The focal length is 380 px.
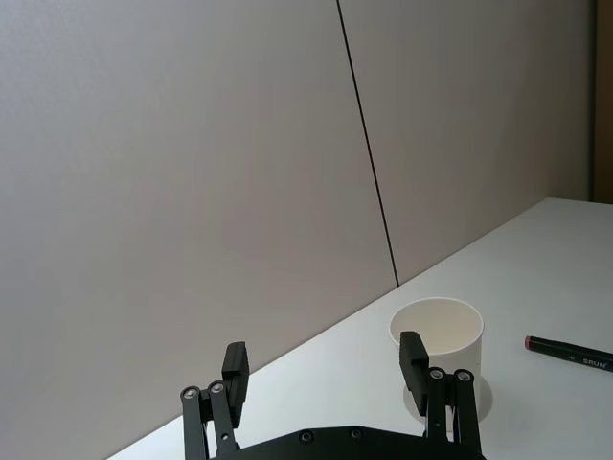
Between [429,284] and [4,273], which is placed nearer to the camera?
[4,273]

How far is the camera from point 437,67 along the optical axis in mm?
589

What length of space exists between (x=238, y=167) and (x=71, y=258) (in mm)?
210

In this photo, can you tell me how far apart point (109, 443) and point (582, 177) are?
40.18 inches

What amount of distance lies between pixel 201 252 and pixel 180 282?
4.4 centimetres

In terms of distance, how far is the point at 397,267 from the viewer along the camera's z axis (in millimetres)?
633

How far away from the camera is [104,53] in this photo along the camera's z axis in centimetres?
38.1

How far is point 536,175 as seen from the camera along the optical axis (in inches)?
30.16

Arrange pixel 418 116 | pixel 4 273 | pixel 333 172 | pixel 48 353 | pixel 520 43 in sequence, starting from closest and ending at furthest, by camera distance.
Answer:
1. pixel 4 273
2. pixel 48 353
3. pixel 333 172
4. pixel 418 116
5. pixel 520 43

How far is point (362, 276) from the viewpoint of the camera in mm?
601

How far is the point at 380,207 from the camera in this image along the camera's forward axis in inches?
23.32

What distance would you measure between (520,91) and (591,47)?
0.229m

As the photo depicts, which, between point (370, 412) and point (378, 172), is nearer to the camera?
point (370, 412)

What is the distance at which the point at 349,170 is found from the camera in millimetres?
551

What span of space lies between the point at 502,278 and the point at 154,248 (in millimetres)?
504

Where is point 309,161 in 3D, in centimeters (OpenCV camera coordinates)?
(0.2, -8.6, 51.8)

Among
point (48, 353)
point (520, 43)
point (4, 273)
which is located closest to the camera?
point (4, 273)

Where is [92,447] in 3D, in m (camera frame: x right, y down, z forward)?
(-0.258, 0.266, 0.448)

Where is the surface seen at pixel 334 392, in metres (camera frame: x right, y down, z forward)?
(0.032, 0.203, 0.455)

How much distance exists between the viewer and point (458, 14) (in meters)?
0.588

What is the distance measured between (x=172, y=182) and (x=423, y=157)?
0.392 meters

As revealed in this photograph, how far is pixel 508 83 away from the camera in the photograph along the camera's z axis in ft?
2.205
